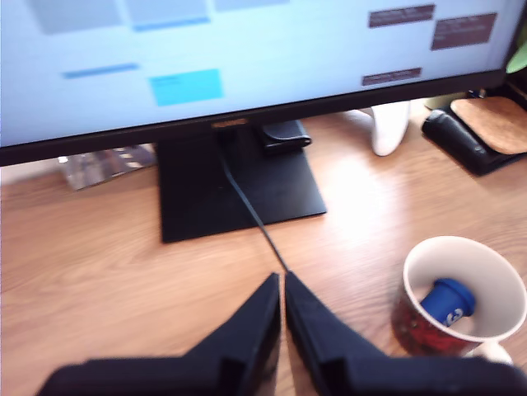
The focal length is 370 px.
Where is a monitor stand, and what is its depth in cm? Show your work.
Pixel: (202, 205)
Opposite edges: (160, 192), (308, 165)
Apparent span = √((308 - 160)² + (192 - 165)²) = 150 px
Real span ≈ 18.1 cm
Depth = focal length × real span / apparent span = 370 × 18.1 / 150 = 44.6 cm
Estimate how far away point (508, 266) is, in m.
0.272
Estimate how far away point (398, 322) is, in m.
0.307
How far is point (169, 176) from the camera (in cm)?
45.3
